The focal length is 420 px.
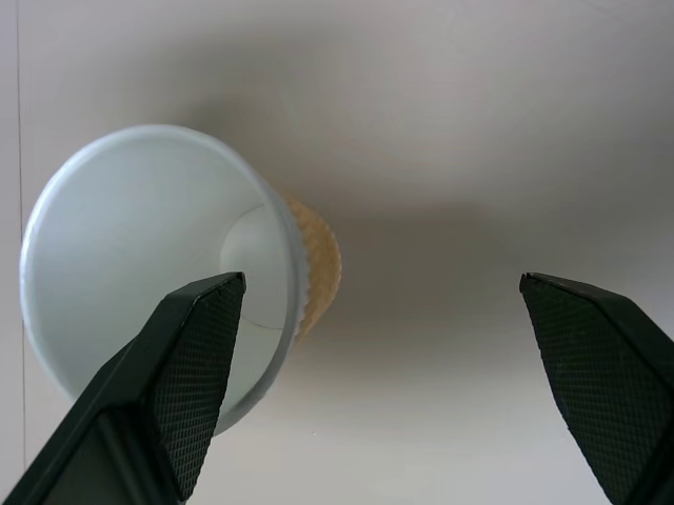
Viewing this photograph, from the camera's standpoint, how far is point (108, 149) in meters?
0.108

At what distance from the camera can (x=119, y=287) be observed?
13.0cm

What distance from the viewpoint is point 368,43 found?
16.5cm

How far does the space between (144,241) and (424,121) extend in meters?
0.115

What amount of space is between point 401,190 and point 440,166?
18 millimetres

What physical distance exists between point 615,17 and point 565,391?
5.68 inches

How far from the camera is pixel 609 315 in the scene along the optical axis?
0.070 meters

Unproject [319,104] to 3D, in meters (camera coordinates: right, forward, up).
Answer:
(-0.007, 0.174, 0.064)

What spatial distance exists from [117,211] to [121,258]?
1.6 cm

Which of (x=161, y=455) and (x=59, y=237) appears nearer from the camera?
(x=161, y=455)

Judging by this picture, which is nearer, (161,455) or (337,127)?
(161,455)

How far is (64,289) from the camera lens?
0.385ft

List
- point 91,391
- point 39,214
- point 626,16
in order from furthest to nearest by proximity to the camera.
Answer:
point 626,16 > point 39,214 > point 91,391

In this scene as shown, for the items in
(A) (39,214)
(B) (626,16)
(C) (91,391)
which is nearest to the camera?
(C) (91,391)

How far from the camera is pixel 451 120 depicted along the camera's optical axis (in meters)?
0.164

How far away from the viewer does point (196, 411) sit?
0.236 ft

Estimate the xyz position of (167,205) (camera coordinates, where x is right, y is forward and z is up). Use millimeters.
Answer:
(-56, 136, 16)

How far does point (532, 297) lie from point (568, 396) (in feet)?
0.080

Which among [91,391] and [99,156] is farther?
[99,156]

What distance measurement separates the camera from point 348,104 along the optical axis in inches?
6.76

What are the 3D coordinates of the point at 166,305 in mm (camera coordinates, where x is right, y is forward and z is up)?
(-31, 74, -9)

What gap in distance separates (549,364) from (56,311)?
0.129 metres

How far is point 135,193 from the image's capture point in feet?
0.407
